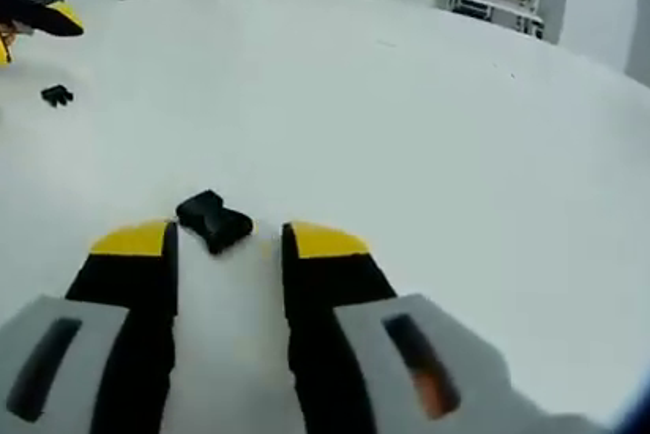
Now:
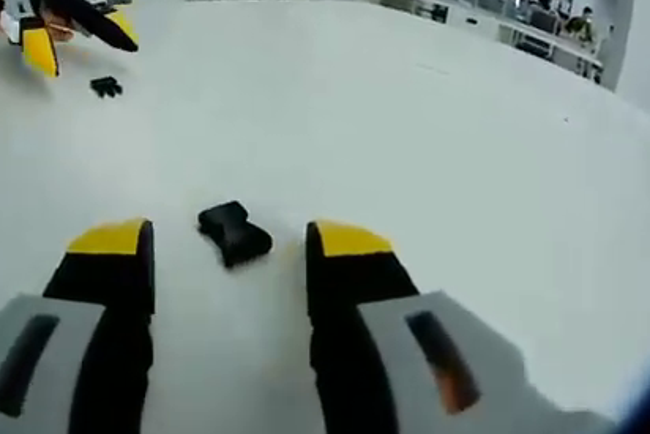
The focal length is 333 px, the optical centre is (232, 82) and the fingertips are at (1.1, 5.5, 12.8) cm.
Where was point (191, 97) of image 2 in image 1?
[143, 94]
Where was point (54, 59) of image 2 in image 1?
[5, 50]
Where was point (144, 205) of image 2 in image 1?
[117, 209]
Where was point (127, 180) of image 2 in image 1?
[93, 186]
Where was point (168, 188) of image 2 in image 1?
[132, 188]
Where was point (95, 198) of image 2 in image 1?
[66, 208]
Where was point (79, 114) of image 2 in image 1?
[35, 126]
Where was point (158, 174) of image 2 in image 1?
[123, 175]
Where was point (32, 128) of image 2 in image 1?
out of view
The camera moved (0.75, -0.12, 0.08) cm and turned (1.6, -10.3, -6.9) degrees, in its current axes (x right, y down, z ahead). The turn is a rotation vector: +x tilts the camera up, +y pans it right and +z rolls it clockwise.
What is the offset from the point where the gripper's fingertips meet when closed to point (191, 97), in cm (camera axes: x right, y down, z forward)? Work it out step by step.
Same point in image 1: (143, 94)
Lens distortion: too large to triangulate
Depth: about 25.6 cm
Right of the camera = (x - centre x) * depth / focal length = (191 - 232) * 25.6 / 333 = -3.2 cm
Down from the camera = (y - centre y) * depth / focal length = (97 - 82) * 25.6 / 333 = 1.2 cm
From the fingertips = (right, down, depth) - fingertips = (-3.2, 1.2, 25.6) - (1.1, 5.5, 12.8) = (-4.3, -4.3, 12.8) cm
Between the fingers? no
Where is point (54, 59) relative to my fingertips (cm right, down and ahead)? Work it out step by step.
Same point in image 1: (5, 50)
Lens distortion: too large to triangulate
Depth: about 24.3 cm
Right of the camera: about -14.5 cm
Down from the camera: about -1.9 cm
From the fingertips = (right, down, depth) - fingertips = (-14.5, -1.9, 24.3) - (1.1, 5.5, 12.8) = (-15.6, -7.4, 11.5) cm
Between the fingers? no
